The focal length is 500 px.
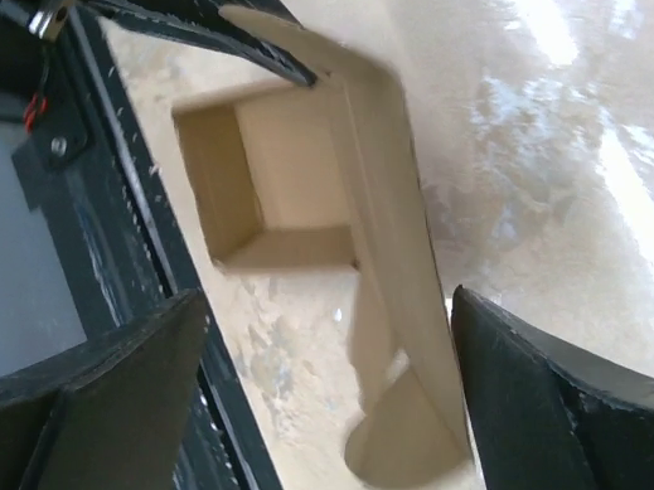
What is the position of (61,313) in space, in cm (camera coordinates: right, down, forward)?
(-26.4, 6.8, 49.2)

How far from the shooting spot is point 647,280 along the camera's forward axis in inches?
10.60

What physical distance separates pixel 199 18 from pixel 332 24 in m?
0.22

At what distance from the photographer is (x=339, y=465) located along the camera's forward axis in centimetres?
37.1

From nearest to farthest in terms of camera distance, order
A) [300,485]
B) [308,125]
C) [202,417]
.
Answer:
[308,125] < [300,485] < [202,417]

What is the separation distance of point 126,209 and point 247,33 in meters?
0.33

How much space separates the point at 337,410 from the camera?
36.8 centimetres

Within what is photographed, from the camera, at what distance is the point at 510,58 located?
289 millimetres

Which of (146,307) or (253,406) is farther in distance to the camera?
(146,307)

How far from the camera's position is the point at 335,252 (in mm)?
311

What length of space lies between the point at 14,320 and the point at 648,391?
0.60 m

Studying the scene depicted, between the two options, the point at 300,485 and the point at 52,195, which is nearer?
the point at 300,485

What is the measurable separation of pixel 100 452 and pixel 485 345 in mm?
81

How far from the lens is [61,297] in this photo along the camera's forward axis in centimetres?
48.9

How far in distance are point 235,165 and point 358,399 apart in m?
0.19

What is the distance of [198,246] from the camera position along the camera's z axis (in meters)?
0.41

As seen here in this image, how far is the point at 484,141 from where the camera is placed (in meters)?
0.30

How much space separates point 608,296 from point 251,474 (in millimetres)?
304

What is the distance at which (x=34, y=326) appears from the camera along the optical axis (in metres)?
0.52

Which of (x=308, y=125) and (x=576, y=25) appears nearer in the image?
(x=576, y=25)

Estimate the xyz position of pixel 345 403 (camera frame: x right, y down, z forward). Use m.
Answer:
(0.014, 0.116, 0.364)

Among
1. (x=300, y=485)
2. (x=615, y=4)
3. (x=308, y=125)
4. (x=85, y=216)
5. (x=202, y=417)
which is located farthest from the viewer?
(x=85, y=216)

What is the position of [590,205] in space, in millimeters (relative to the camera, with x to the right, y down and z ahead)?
(149, -22, 278)
